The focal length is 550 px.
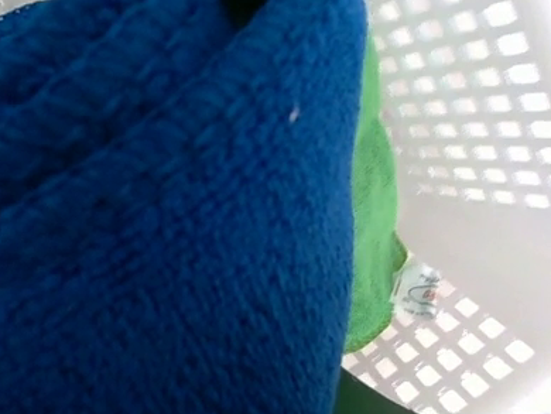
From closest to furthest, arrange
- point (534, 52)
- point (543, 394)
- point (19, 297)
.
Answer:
point (19, 297)
point (534, 52)
point (543, 394)

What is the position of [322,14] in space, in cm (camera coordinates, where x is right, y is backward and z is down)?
(0.5, -6.1, -2.1)

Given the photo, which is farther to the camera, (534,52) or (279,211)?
(534,52)

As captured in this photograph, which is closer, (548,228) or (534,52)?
(534,52)

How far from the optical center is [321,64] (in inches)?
2.44

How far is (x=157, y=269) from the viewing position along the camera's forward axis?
5.5 cm

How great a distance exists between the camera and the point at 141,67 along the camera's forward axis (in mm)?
53

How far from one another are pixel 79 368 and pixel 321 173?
0.034 m

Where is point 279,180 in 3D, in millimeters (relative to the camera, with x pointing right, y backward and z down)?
(0, -61, -3)

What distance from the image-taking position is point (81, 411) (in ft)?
0.182

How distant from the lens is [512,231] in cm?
22.8

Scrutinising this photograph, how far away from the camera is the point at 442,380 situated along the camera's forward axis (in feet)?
0.739

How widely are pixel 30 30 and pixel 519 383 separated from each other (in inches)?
8.42

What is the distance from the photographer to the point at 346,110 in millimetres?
68

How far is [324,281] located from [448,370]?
17.9cm

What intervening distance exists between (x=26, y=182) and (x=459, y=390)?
20.9cm

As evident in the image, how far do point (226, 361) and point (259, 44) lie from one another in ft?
0.112

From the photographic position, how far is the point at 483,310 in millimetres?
231

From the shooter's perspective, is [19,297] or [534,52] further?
[534,52]

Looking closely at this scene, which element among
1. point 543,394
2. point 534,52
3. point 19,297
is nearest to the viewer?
point 19,297

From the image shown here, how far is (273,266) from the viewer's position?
2.45 inches

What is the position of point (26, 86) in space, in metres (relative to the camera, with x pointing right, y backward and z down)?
(-0.025, -0.052, -0.012)
